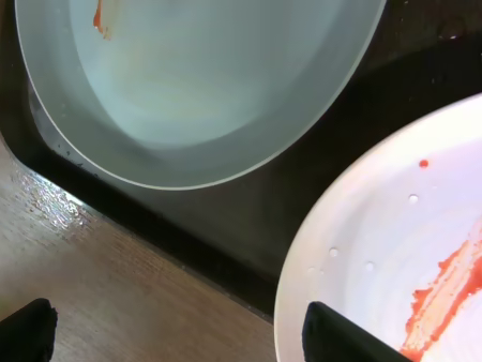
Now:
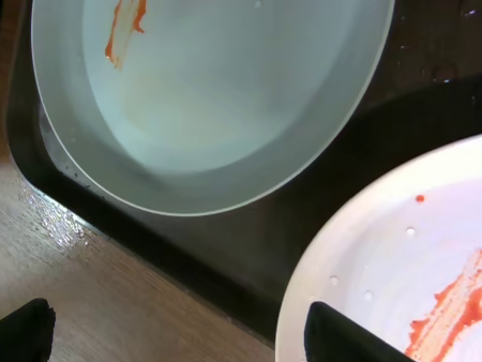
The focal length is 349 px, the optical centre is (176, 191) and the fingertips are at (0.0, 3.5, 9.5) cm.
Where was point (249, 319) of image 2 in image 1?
[247, 295]
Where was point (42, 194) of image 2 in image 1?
[35, 174]
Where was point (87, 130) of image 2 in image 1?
[77, 105]
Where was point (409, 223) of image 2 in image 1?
[412, 189]
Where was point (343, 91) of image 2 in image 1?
[342, 53]
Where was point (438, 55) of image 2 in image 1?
[444, 9]
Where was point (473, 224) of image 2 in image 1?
[479, 188]
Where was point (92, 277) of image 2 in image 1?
[88, 258]
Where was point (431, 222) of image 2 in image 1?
[434, 188]
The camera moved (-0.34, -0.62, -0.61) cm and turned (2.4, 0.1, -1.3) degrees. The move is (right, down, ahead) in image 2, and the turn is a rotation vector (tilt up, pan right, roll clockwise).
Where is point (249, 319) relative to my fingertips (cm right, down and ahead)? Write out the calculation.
Same point in image 1: (247, 295)
Lens distortion: small
Without the rotation = (247, 295) rotated by (-2.4, -0.1, 1.3) degrees = (245, 313)
Shift in y = 313 - 319 = -6 px, too small to triangulate
Depth: about 19.0 cm
Right of the camera = (x - centre x) * depth / focal length = (249 - 176) * 19.0 / 349 = 4.0 cm
Down from the camera = (y - centre y) * depth / focal length = (319 - 191) * 19.0 / 349 = 7.0 cm
Offset = (right, down, depth) - fingertips = (4.0, 7.0, 19.0) - (0.0, 3.5, 9.5) = (4.0, 3.5, 9.5) cm
If I closed now, would that point be between the fingertips? no
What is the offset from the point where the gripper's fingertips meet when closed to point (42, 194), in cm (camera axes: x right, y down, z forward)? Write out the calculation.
Same point in image 1: (35, 174)
Lens distortion: small
Without the rotation = (35, 174) rotated by (-2.4, -0.1, 1.3) degrees = (35, 185)
Shift in y = 185 - 194 = -9 px, too small to triangulate
Depth: about 24.6 cm
Right of the camera = (x - centre x) * depth / focal length = (42 - 176) * 24.6 / 349 = -9.4 cm
Down from the camera = (y - centre y) * depth / focal length = (194 - 191) * 24.6 / 349 = 0.2 cm
Offset = (right, down, depth) - fingertips = (-9.4, 0.2, 24.6) - (0.0, 3.5, 9.5) = (-9.4, -3.3, 15.1) cm
If I closed now, would that point be between the fingertips? no
